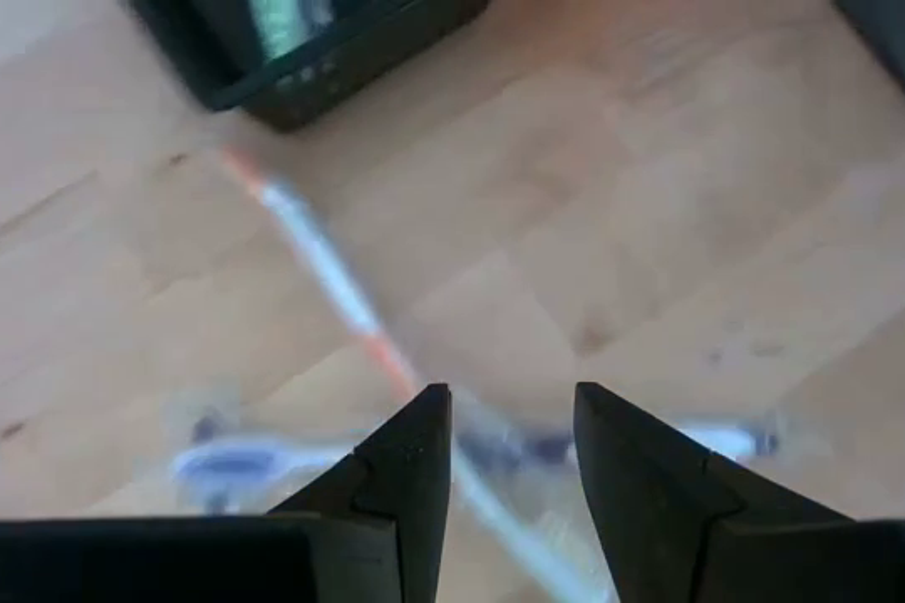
Should the hand be moved left or right to match up with the orange-and-white brush seen at (319,268)?
left
What distance along the pointing axis separates the jaws from the orange-and-white brush seen at (319,268) in centimetres? Digits only.
7.0
How much up or down, in end-effector terms, separates the jaws' aim from the orange-and-white brush seen at (319,268) in centimetres? Digits only. Count down as positive.
-0.8
